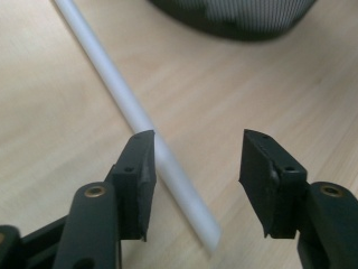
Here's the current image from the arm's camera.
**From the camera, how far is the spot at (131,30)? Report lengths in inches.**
From the lens, the spot at (131,30) is about 7.7 inches away.

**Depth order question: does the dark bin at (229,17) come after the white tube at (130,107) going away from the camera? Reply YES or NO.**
YES.

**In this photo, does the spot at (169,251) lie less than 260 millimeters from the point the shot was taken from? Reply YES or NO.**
YES.

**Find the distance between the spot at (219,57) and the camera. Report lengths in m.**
The spot at (219,57) appears at a camera distance of 0.206 meters.

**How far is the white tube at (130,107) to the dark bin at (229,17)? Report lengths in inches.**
A string stretched from the white tube at (130,107) to the dark bin at (229,17) would measure 4.6 inches.

